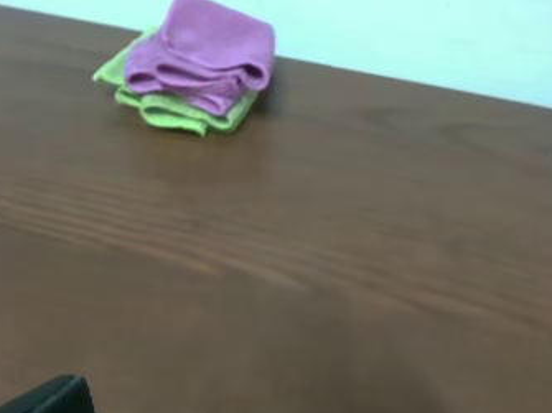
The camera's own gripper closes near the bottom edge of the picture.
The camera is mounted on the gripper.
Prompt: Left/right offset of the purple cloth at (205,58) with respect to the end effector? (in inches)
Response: 4.3 inches left

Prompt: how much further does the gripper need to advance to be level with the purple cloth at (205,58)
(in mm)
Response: 392 millimeters

